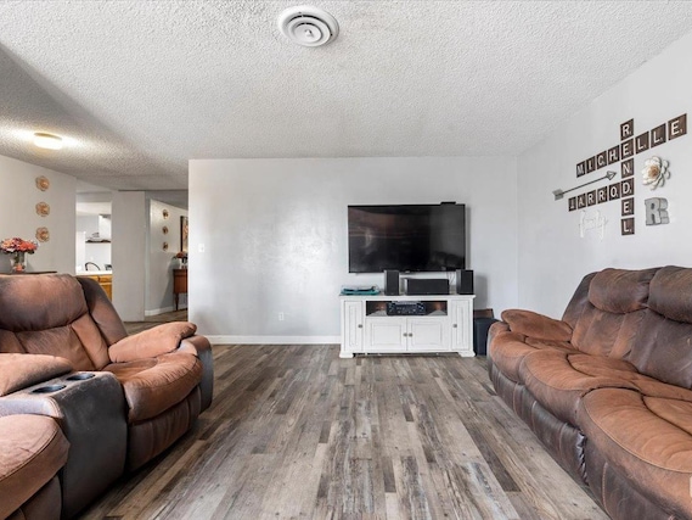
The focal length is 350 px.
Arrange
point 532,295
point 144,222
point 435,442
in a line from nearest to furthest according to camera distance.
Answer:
1. point 435,442
2. point 532,295
3. point 144,222

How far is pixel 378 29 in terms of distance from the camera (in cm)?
199

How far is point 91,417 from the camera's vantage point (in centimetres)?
146

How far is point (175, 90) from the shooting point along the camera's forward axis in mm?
2730

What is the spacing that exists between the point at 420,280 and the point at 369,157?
1.70 m

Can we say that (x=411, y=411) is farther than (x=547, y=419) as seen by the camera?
Yes

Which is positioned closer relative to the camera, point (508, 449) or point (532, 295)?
point (508, 449)

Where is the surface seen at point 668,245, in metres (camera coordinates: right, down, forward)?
(2.02, -0.09, 2.11)

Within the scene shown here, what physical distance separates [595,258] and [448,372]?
63.3 inches

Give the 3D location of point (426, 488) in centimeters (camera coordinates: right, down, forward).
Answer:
(37, 104, 158)

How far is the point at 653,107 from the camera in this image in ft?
7.22

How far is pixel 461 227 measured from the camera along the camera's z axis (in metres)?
4.21

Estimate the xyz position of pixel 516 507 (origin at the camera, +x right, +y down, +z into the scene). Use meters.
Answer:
(0.71, 1.03, 1.44)

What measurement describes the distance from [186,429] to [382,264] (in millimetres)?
2751

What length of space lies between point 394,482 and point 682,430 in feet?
3.72

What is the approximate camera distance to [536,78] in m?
2.48

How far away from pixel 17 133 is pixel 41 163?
139 centimetres

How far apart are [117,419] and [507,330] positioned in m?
2.46

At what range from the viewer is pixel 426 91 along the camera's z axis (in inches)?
107

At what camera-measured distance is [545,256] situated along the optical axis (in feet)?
12.0

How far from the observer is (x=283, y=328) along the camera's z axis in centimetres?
453

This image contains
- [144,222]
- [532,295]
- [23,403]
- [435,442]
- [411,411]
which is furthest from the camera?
[144,222]
